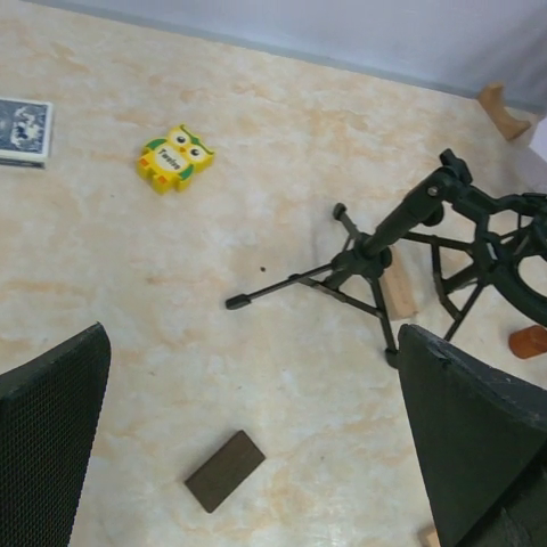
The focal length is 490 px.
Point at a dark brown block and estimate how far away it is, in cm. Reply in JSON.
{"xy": [237, 458], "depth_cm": 38.7}
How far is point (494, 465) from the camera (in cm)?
9.1
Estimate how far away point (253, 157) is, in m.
0.523
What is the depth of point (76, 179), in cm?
45.9
